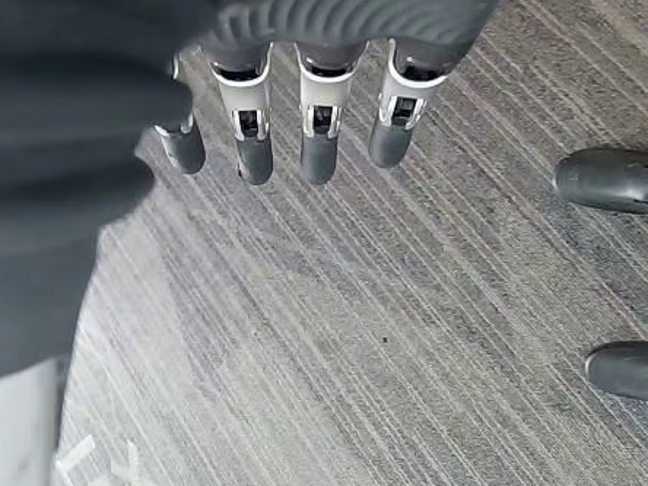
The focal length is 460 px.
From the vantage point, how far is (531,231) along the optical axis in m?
0.597

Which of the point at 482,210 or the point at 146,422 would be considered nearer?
the point at 482,210

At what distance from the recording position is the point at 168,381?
1009 millimetres

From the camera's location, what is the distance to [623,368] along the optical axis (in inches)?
21.81

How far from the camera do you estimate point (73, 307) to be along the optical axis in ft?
0.207

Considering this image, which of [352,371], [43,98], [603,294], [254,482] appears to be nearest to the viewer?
[43,98]

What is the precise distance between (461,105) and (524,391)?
1.246ft

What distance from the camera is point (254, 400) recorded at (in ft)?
2.899

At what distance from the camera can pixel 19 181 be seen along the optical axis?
0.163 ft

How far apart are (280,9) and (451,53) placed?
0.169 feet

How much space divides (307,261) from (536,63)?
412 mm

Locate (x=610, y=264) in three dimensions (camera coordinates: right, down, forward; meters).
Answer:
(0.326, 0.025, 0.571)

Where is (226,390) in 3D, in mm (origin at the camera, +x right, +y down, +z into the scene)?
(-196, 297, 915)

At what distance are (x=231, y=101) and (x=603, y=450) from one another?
2.178ft

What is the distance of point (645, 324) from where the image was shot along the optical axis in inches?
22.38

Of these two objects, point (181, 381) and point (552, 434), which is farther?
point (181, 381)

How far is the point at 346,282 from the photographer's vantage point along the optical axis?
73.0 cm

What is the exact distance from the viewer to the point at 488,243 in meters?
0.622

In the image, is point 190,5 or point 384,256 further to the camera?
point 384,256

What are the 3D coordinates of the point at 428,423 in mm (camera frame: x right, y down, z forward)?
(152, 270, 714)

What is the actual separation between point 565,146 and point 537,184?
0.051 meters

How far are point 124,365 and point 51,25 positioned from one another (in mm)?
1184

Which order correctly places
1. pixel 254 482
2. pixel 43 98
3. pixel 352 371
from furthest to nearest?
pixel 254 482 → pixel 352 371 → pixel 43 98
